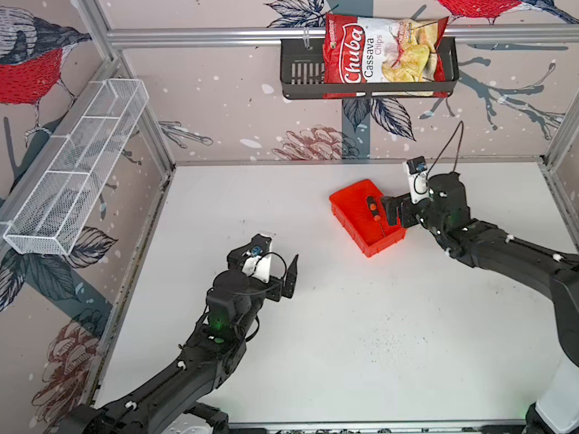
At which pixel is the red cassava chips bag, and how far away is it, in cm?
(358, 49), 89.1 cm
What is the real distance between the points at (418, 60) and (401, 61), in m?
0.04
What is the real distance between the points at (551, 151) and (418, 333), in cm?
73.1
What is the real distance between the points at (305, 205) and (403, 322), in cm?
40.4
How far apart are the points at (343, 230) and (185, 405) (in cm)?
60.7
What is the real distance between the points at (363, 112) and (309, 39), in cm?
30.0
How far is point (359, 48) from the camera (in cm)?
89.0
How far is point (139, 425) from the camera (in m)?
0.45
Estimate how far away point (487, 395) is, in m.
0.82
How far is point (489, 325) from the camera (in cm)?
90.3
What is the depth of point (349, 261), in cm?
103.9
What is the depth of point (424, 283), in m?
0.96
